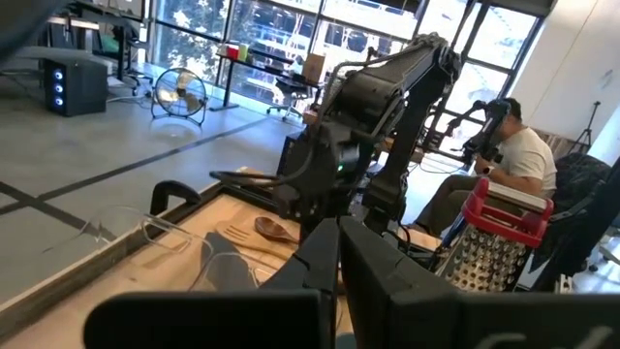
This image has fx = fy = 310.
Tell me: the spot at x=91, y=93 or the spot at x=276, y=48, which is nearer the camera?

spot at x=91, y=93

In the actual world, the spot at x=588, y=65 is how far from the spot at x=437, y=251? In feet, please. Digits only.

15.1

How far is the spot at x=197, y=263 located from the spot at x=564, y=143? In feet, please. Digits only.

16.1

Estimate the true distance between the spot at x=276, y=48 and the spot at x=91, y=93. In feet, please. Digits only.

8.2

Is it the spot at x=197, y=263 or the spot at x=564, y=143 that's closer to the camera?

spot at x=197, y=263

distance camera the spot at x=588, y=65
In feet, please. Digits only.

12.2

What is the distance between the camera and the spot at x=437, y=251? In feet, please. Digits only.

1.9

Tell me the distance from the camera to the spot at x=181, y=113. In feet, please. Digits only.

12.4

